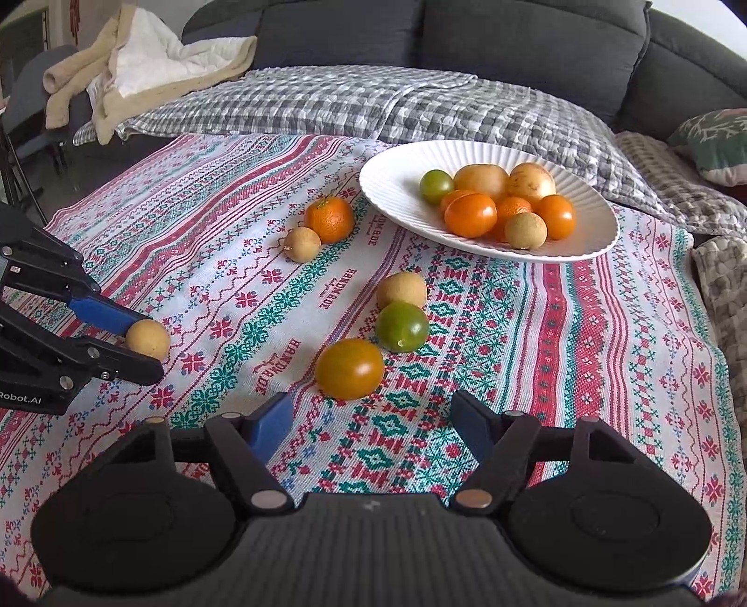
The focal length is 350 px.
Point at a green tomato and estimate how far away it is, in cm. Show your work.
Pixel: (403, 326)
Opposite edges: (378, 316), (426, 340)
Apparent span = sqrt((426 - 378)^2 + (340 - 316)^2) = 54 px
True span: about 2.8 cm
Depth = focal length * true span / apparent span = 350 * 2.8 / 54 = 18.1 cm
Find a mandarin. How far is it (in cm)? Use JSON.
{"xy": [330, 219], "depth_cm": 24.3}
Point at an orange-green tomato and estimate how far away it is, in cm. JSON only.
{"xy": [349, 368], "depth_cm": 15.3}
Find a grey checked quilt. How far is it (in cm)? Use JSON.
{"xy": [327, 102], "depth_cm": 41.9}
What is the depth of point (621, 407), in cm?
14.9
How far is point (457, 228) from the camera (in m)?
0.223
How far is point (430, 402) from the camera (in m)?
0.162
